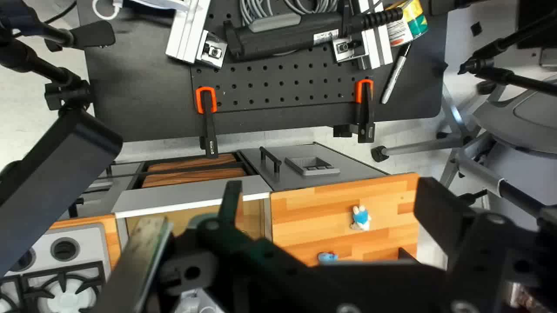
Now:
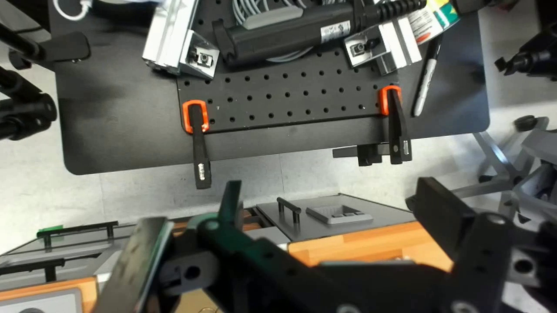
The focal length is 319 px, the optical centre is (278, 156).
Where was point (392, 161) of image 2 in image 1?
[359, 140]
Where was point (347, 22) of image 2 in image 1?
[336, 30]
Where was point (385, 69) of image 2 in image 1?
[362, 66]
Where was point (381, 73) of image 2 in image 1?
[359, 68]
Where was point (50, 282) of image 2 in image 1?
[76, 218]
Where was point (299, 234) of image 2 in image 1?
[279, 181]
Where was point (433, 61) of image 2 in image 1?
[403, 58]
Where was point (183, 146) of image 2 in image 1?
[194, 122]
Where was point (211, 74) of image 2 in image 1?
[220, 65]
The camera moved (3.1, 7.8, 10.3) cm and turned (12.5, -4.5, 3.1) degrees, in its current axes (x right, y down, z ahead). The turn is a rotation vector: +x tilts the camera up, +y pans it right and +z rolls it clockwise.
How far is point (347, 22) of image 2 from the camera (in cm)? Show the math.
Same point in image 1: (336, 30)
Lens distortion: small
With the camera's turn undone = (336, 30) rotated by (-12.5, 4.5, -3.1) degrees = (353, 100)
Shift in y = 100 - 22 = 78 px
Pixels from centre = 100 - 156 = -56 px
Depth = (focal length × move down - pixels from centre × move ahead) / shift = (319 × 7.8 - (-56) × 10.3) / 78 = (2488.2 - (-576.8)) / 78 = 3065 / 78 = 39.3 cm
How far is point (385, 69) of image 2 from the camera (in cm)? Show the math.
Same point in image 1: (362, 66)
Lens distortion: small
With the camera's turn undone = (362, 66) rotated by (-12.5, 4.5, -3.1) degrees = (383, 132)
Shift in y = 132 - 69 = 63 px
Pixels from centre = 132 - 156 = -24 px
Depth = (focal length × move down - pixels from centre × move ahead) / shift = (319 × 7.8 - (-24) × 10.3) / 63 = (2488.2 - (-247.2)) / 63 = 2735.4 / 63 = 43.4 cm
